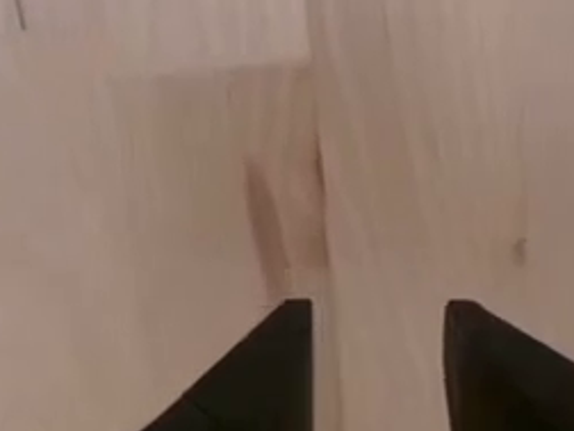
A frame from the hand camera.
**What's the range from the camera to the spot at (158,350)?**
19.1 centimetres

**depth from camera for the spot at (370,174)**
17.7 centimetres

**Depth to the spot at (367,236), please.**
18.0 centimetres

